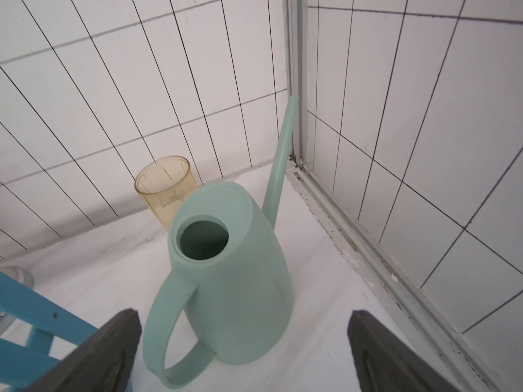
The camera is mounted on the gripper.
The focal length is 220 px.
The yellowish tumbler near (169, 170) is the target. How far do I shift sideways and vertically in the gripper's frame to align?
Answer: The gripper should go 12.8 cm to the left and 3.7 cm down.
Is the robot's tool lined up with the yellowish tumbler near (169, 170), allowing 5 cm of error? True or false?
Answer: false
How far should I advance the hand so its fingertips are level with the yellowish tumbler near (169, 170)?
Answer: 27.3 cm more.
